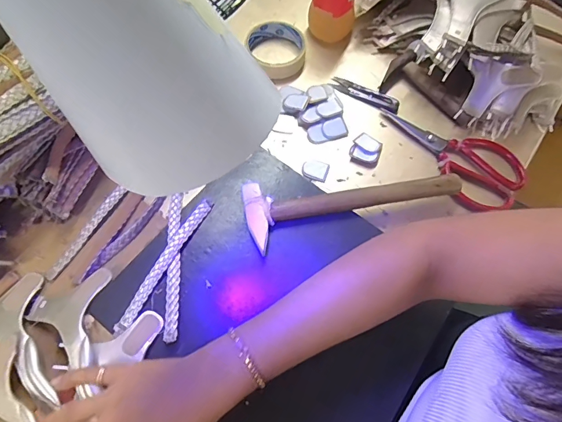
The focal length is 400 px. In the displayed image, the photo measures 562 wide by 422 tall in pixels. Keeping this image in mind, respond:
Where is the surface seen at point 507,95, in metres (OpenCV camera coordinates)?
(0.288, -0.147, 0.509)

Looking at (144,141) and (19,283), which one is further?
(19,283)

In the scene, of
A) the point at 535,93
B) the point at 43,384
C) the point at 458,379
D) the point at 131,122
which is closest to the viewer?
the point at 131,122

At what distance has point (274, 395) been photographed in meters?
0.391

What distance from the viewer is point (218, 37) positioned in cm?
16.5

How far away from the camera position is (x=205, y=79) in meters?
0.160

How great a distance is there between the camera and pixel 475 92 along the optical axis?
1.686 feet

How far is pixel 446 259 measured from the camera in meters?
0.313

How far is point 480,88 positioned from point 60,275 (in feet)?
1.799

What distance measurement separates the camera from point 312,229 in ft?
1.495

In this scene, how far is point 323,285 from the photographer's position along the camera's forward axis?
337 millimetres

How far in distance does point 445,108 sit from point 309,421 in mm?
423

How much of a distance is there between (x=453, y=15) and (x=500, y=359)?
1.414 feet

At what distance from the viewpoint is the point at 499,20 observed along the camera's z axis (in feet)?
1.660

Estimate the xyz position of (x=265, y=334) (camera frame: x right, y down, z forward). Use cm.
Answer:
(-1.3, 10.1, 32.8)

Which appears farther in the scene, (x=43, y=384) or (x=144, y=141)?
(x=43, y=384)

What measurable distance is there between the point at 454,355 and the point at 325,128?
323 millimetres

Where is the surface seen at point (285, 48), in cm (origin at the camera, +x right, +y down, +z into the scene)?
(0.6, -24.0, 59.3)

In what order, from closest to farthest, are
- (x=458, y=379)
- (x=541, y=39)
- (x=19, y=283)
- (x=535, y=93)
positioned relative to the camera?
(x=458, y=379)
(x=19, y=283)
(x=535, y=93)
(x=541, y=39)

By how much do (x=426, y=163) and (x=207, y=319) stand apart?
1.088ft

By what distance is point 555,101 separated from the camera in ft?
1.756

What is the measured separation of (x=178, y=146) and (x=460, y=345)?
24.9cm

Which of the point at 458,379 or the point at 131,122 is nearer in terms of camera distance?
the point at 131,122
